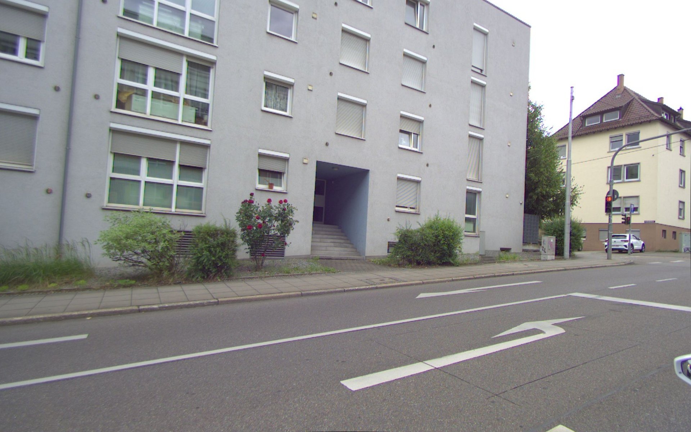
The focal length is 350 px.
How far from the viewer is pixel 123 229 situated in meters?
8.39

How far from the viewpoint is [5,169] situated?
9.18 metres

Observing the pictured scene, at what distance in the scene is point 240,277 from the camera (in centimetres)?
956

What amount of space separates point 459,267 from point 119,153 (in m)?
11.5

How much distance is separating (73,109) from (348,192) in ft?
33.2

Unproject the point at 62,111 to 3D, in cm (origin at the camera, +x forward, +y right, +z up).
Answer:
(977, -787, 285)

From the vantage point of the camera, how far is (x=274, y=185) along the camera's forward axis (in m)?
13.1

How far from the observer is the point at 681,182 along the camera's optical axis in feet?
113

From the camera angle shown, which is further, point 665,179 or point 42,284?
point 665,179

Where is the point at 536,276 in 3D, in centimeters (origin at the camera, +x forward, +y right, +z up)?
(1111, 591, -174)

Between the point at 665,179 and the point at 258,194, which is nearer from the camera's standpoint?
the point at 258,194

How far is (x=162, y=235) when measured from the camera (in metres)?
8.89

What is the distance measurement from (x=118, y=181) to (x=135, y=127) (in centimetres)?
163

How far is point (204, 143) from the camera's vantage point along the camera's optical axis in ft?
38.6

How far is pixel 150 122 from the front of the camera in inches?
428

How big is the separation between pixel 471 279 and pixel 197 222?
26.0ft

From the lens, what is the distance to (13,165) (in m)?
9.27

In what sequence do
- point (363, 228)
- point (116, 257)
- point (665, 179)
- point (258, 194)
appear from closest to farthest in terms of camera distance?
point (116, 257) → point (258, 194) → point (363, 228) → point (665, 179)

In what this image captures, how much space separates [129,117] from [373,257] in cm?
956

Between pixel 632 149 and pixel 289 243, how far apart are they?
34.9m

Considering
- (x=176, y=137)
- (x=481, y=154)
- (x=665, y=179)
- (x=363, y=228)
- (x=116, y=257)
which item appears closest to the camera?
(x=116, y=257)

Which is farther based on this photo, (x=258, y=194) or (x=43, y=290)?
(x=258, y=194)

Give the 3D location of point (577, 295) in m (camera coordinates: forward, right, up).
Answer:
(7.89, 5.10, -1.63)
